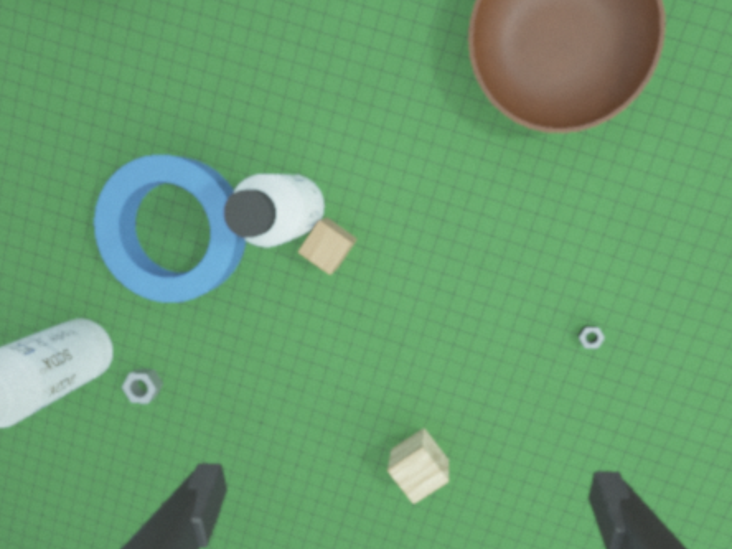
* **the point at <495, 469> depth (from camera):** 46 cm.
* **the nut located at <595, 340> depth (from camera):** 43 cm.
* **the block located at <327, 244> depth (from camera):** 42 cm.
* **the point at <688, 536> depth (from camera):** 45 cm.
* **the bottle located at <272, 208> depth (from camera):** 34 cm.
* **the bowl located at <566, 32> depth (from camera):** 40 cm.
